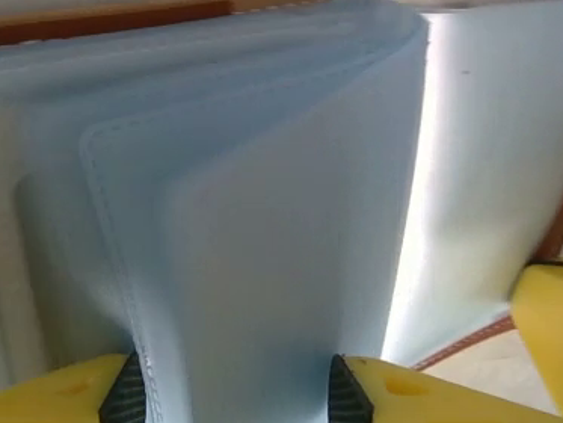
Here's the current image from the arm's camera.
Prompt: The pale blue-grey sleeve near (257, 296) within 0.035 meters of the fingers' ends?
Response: yes

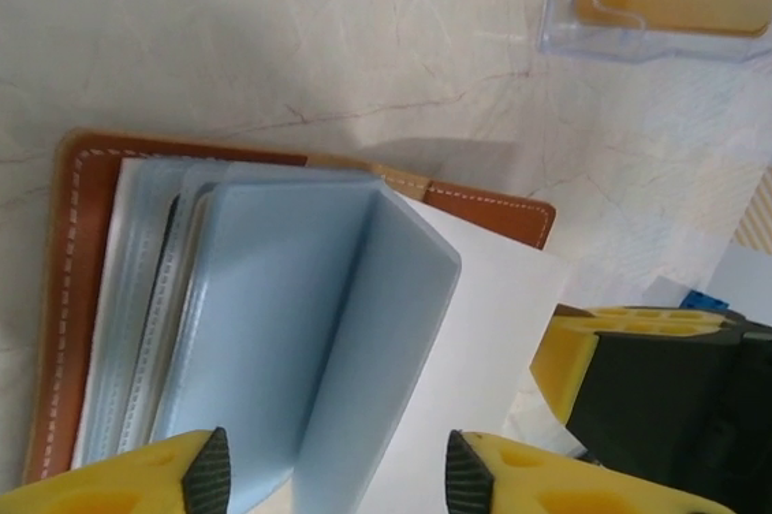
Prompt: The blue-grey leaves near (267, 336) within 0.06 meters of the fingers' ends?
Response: yes

